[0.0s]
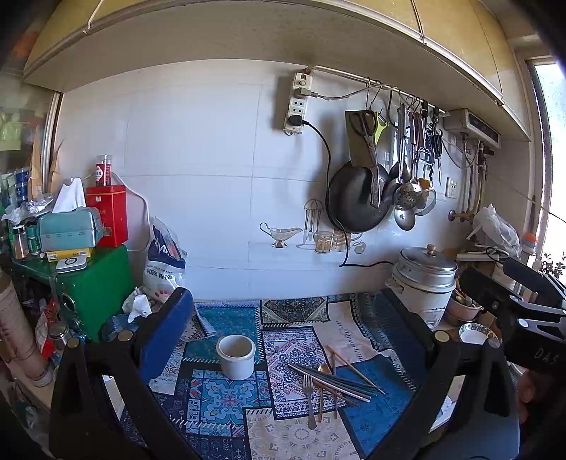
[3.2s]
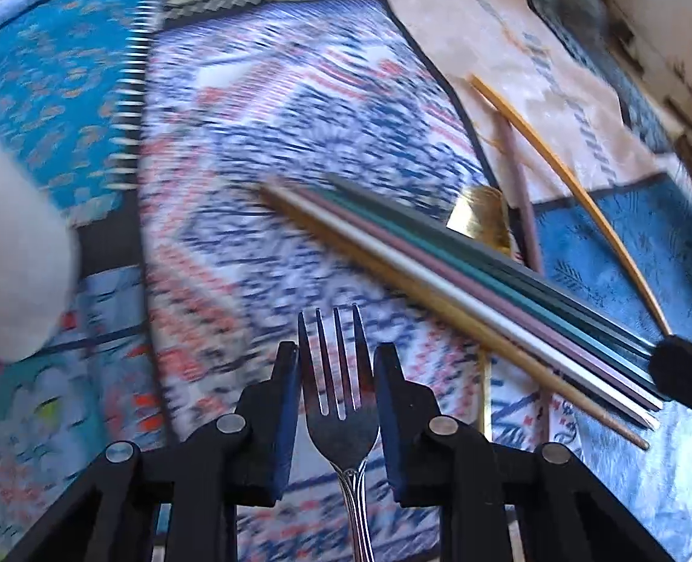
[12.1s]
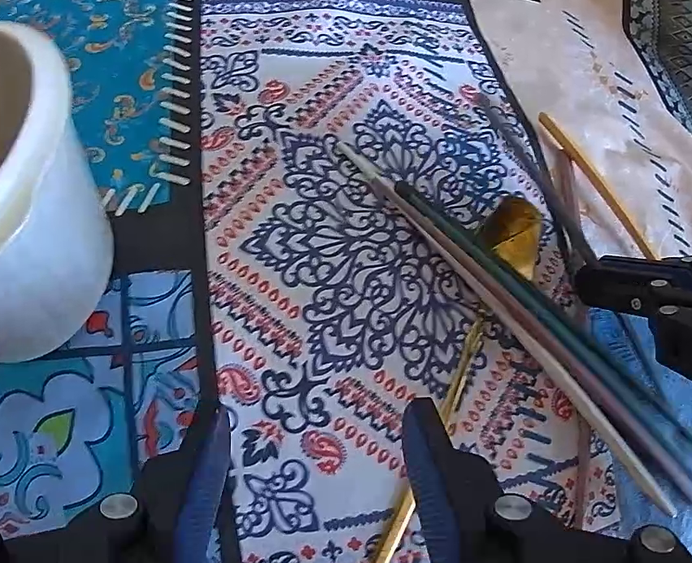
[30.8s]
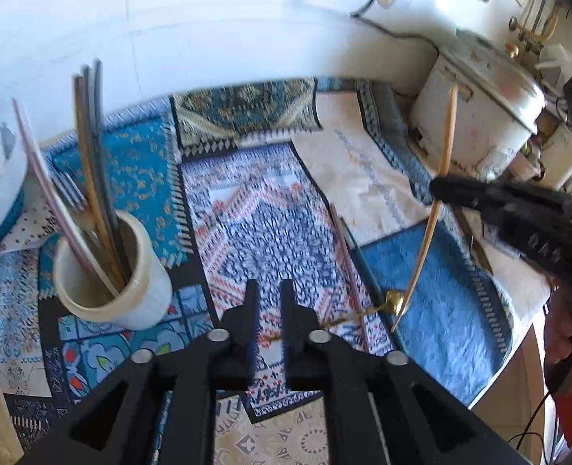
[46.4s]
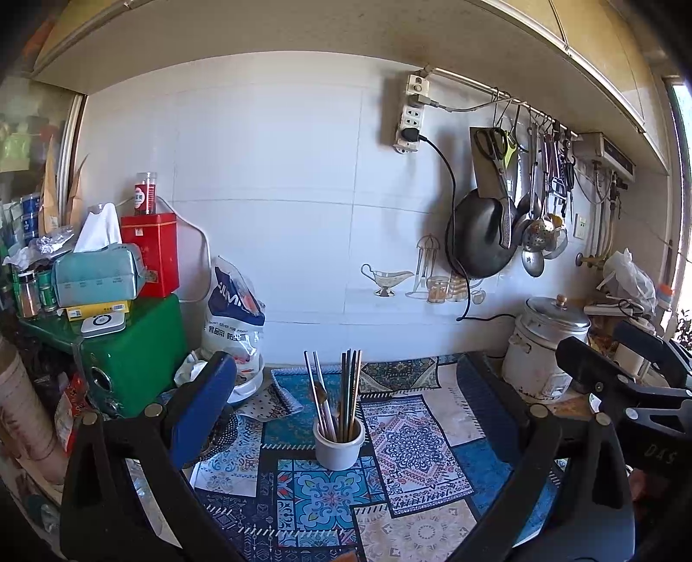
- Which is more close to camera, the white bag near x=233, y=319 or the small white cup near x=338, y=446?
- The small white cup
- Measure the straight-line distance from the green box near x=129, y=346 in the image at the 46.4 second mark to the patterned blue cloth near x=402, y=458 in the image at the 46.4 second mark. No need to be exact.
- 57 centimeters
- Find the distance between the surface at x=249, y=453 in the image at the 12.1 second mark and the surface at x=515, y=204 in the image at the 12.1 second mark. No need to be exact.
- 15 centimeters
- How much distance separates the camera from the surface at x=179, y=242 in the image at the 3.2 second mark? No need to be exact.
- 15 centimeters
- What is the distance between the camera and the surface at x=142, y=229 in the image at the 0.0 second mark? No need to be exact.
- 61 centimeters
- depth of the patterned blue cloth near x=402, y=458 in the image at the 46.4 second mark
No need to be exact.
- 45 centimeters
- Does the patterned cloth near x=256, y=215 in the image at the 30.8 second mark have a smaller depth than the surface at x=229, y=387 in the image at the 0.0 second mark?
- Yep
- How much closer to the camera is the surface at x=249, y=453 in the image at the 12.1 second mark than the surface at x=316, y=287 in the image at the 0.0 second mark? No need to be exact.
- 58 centimeters
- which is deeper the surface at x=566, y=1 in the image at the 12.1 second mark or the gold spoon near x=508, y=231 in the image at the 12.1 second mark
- The surface at x=566, y=1 in the image at the 12.1 second mark
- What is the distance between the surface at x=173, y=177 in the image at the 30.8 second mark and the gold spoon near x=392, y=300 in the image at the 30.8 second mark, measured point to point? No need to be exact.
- 32 centimeters
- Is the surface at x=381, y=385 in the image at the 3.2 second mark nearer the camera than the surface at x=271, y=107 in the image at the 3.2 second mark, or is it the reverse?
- The surface at x=381, y=385 in the image at the 3.2 second mark
